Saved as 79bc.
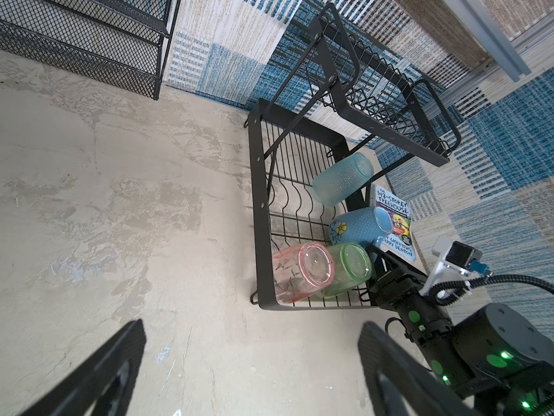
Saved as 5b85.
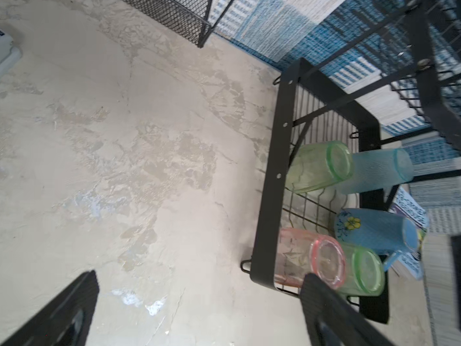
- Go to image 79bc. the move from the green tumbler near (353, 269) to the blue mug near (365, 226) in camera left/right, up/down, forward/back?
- 2.3 inches right, then 2.2 inches up, then 3.2 inches forward
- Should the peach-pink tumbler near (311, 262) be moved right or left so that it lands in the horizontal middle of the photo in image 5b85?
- left
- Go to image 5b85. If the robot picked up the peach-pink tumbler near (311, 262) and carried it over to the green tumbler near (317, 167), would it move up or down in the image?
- up
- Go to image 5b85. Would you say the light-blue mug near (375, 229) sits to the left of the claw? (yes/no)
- no
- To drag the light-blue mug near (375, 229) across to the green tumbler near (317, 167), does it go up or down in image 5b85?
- up
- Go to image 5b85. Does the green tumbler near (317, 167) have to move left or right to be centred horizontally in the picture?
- left
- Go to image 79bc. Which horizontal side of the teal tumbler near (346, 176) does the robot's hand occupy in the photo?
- left
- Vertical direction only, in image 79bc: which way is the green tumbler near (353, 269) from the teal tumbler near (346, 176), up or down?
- down
